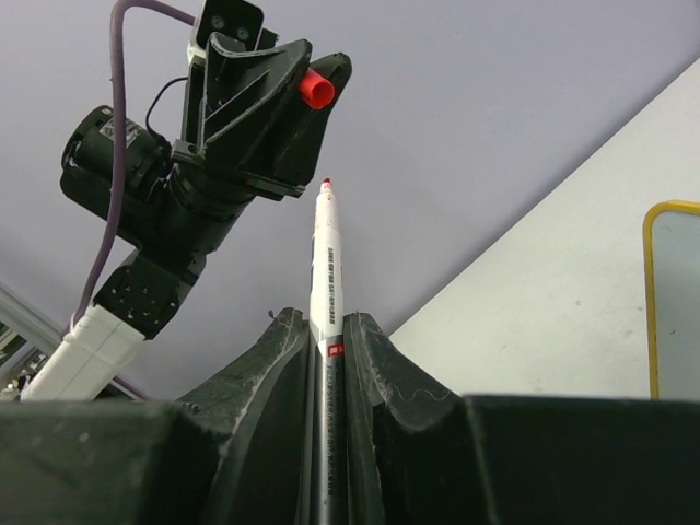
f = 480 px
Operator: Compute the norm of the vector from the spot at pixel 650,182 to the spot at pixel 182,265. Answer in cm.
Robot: 58.8 cm
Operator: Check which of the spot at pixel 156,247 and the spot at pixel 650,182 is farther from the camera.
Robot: The spot at pixel 650,182
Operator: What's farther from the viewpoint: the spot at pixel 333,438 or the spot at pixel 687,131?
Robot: The spot at pixel 687,131
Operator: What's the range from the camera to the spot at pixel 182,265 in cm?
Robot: 35.3 cm
